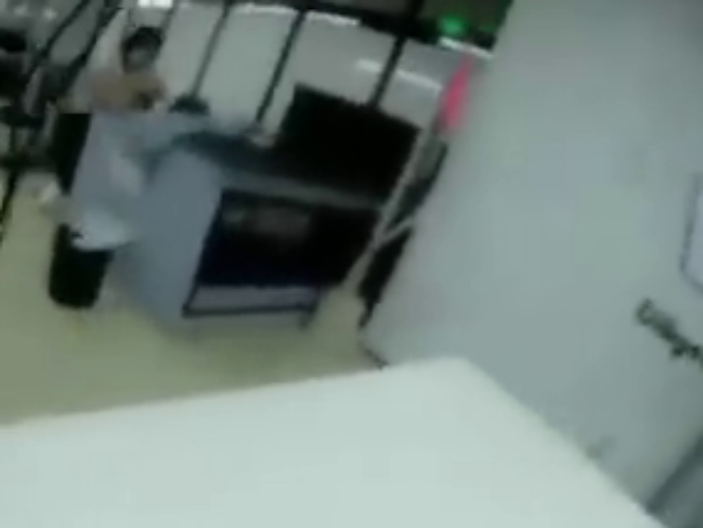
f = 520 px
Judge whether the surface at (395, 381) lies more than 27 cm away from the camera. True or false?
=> true
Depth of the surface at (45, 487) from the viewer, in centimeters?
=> 27.0 cm
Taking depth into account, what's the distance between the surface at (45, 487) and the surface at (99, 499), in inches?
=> 1.5 in
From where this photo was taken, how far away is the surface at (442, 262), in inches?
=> 101.4 in
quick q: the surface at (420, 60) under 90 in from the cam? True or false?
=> false
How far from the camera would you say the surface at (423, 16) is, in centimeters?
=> 337.6 cm
